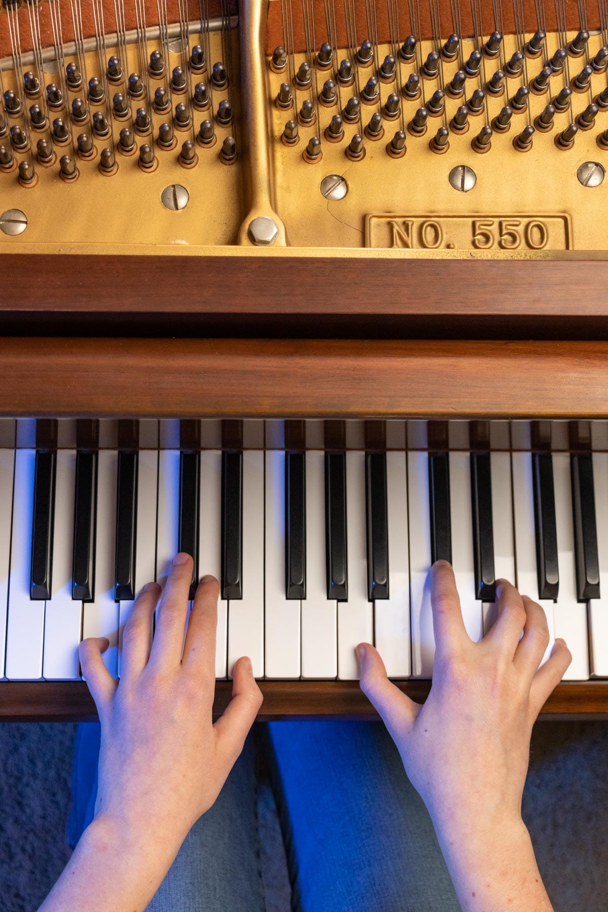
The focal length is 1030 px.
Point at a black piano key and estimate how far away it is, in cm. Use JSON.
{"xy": [336, 527], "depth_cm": 67.5}
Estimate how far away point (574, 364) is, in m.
0.59
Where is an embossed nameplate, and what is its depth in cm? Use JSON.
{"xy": [467, 232], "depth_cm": 65.1}
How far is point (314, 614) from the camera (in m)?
0.67
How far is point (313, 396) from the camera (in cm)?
58.4
